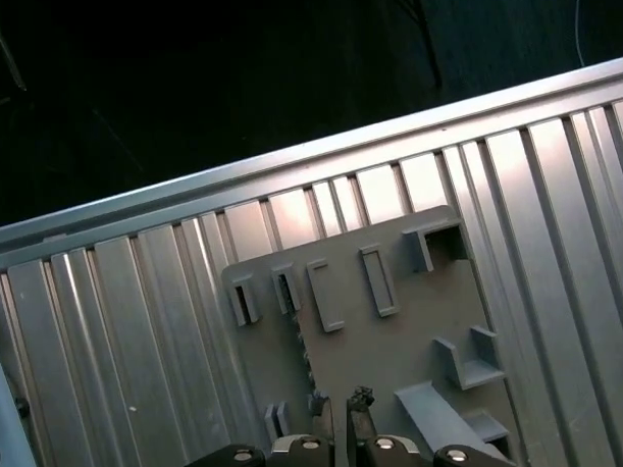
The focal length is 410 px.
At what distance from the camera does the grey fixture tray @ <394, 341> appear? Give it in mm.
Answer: About 341 mm from the camera.
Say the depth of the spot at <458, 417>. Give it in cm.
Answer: About 26.4 cm.
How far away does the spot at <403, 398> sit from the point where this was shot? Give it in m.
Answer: 0.329 m or so.
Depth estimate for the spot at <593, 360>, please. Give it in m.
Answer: Roughly 0.348 m.
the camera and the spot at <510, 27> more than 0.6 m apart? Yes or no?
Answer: Yes
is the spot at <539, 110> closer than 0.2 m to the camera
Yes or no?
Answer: No
